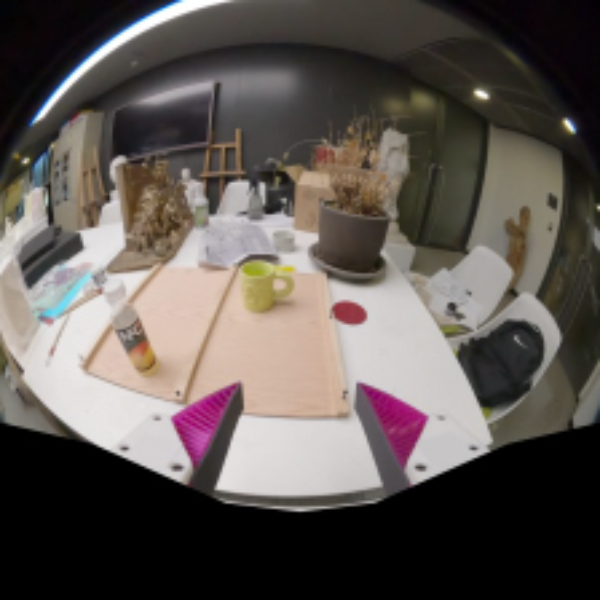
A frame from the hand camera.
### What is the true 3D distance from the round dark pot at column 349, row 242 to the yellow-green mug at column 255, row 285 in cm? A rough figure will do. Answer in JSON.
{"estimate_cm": 31}

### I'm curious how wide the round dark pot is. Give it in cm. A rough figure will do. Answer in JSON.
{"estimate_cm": 20}

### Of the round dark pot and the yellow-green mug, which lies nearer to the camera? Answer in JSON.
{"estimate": "yellow-green mug"}

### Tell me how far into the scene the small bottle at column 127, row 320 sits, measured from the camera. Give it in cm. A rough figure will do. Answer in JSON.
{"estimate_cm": 30}

